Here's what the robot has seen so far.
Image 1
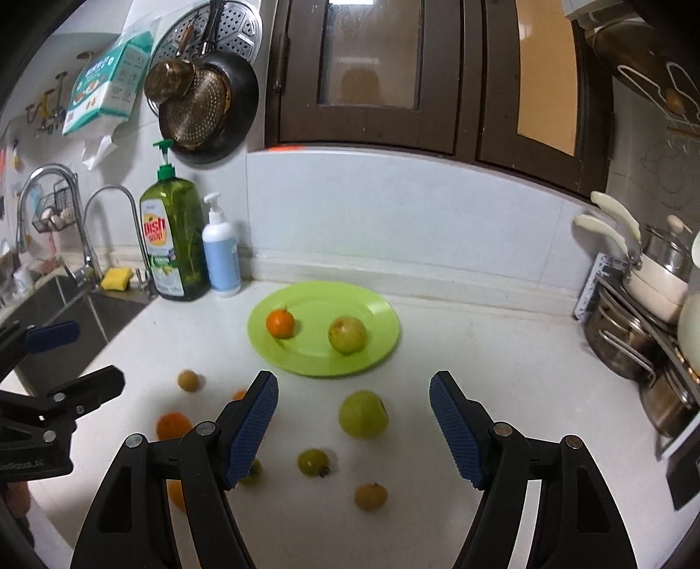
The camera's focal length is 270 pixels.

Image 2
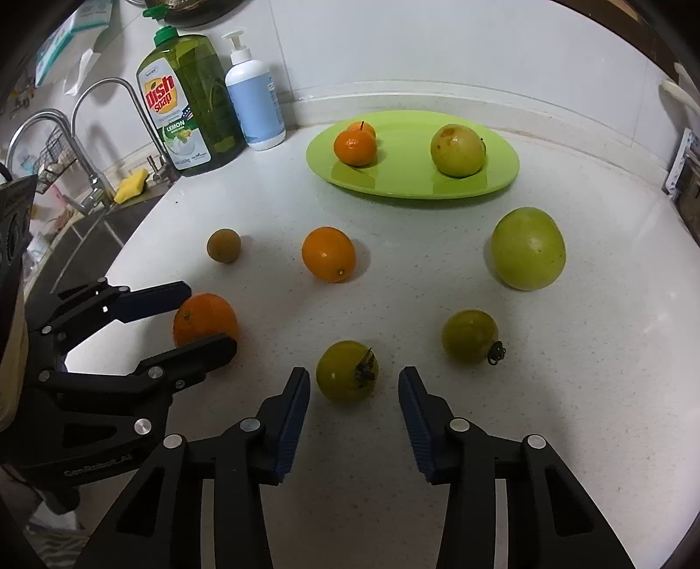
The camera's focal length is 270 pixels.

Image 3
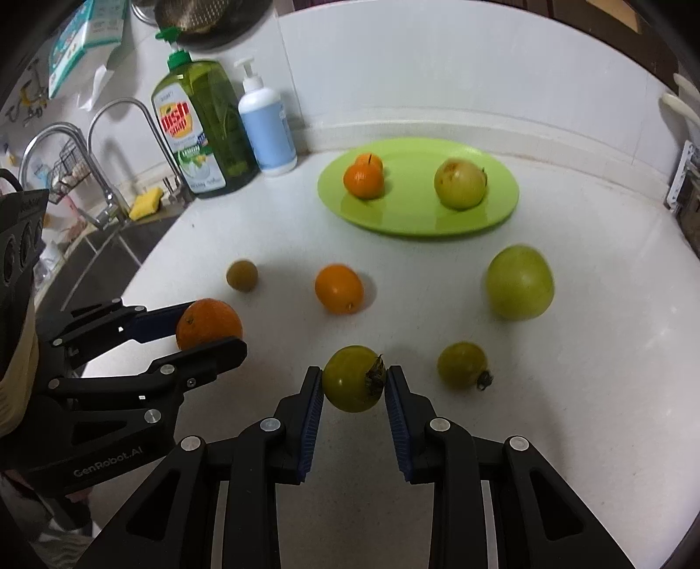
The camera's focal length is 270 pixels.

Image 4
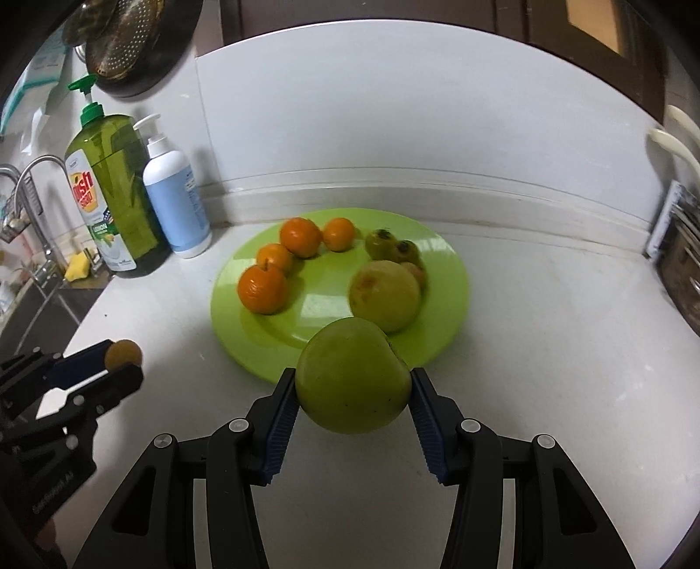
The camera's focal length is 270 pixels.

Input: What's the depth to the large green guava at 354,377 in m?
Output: I'd say 0.093 m.
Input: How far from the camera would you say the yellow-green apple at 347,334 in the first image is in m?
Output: About 0.329 m.
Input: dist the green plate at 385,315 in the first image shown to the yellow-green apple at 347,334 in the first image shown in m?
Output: Best guess: 0.101 m.
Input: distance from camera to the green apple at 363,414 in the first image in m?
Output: Depth: 0.231 m.
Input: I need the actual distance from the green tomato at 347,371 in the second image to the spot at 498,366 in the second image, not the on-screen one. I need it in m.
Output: Roughly 0.082 m in a straight line.
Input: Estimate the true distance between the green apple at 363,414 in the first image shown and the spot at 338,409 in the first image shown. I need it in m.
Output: 0.060 m
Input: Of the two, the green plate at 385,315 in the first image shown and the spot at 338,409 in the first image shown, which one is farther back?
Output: Looks like the green plate at 385,315 in the first image shown.
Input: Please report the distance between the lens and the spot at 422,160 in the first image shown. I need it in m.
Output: Maybe 0.383 m.
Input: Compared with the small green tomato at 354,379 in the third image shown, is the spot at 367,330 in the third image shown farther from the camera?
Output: Yep
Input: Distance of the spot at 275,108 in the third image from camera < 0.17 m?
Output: Nope
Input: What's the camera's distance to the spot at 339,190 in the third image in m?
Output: It's roughly 0.268 m from the lens.
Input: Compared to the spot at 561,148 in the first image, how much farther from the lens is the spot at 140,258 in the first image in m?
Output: About 0.151 m further away.
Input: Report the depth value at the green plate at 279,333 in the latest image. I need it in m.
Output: 0.198 m, roughly.
